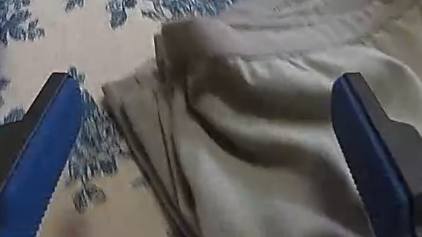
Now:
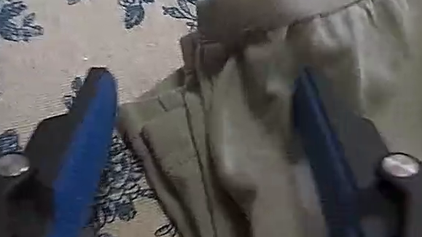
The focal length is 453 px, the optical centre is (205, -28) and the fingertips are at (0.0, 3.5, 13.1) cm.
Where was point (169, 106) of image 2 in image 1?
[144, 85]
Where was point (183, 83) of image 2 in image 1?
[155, 71]
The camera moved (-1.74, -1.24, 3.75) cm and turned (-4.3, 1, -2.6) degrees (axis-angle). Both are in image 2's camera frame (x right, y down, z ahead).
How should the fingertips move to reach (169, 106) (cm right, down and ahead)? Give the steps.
Same point in image 1: (144, 85)
Lens distortion: small
Corrected for the turn = (144, 85) rotated by (4.3, -1, 2.6) degrees = (133, 47)
Disparity in y = 47 - 106 = -59 px
Pixels from centre = 47 - (-28) = 75 px
Depth = (focal length * move down - pixels from centre * move ahead) / disparity = (453 * (-1.24) - 75 * 3.75) / (-59) = (-561.72 - 281.25) / (-59) = -842.97 / (-59) = 14.3 cm
Right of the camera: about -1.2 cm
Down from the camera: about 4.4 cm
Offset = (right, down, depth) - fingertips = (-1.2, 4.4, 14.3) - (0.0, 3.5, 13.1) = (-1.2, 0.9, 1.2) cm
Would closing now pinch that exact spot? maybe
